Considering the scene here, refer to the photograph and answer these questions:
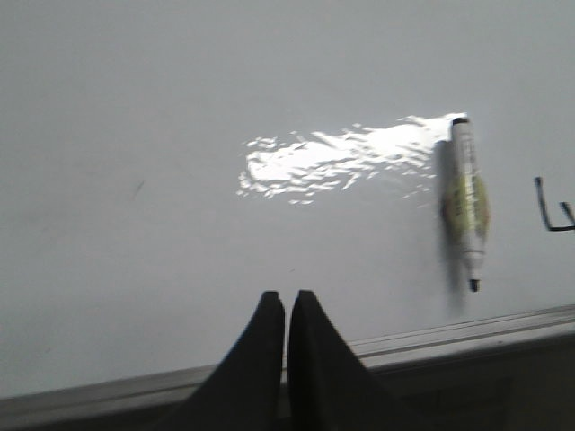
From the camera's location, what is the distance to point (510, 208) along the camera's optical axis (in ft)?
1.060

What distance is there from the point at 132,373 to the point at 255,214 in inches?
4.93

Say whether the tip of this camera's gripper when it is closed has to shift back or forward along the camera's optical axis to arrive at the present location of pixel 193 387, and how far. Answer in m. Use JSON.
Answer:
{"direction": "forward", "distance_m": 0.150}

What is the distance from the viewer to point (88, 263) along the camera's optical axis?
291 mm

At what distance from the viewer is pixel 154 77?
33.9 centimetres

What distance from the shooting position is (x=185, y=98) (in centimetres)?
33.5

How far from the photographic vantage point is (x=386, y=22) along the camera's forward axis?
37.2cm

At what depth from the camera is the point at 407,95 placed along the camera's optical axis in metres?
0.350

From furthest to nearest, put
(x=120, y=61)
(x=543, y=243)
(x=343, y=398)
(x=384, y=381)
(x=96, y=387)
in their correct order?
(x=120, y=61)
(x=543, y=243)
(x=384, y=381)
(x=96, y=387)
(x=343, y=398)

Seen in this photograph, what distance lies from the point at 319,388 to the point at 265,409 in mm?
10

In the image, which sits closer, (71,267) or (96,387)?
(96,387)

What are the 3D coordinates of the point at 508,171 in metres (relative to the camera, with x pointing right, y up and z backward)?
(0.165, 0.019, -0.333)

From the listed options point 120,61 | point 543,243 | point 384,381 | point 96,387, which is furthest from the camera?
point 120,61

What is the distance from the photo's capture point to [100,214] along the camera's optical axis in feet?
0.989

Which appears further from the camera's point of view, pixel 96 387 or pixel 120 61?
pixel 120 61

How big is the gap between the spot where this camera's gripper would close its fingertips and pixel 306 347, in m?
0.032

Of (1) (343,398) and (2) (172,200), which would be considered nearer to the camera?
(1) (343,398)

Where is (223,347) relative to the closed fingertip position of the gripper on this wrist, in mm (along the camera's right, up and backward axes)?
(-40, -61, -162)

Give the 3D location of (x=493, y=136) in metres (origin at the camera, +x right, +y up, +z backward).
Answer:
(0.158, 0.047, -0.343)

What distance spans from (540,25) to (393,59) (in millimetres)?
137

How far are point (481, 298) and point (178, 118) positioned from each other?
0.812 ft

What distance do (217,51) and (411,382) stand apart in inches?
11.00

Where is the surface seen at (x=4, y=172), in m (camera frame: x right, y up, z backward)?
(-0.193, 0.017, -0.306)

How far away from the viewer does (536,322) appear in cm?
29.5

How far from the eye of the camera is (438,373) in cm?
29.0

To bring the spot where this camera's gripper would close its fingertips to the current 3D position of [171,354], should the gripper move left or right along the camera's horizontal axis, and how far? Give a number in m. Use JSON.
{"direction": "left", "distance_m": 0.072}

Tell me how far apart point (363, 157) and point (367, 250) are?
7.0cm
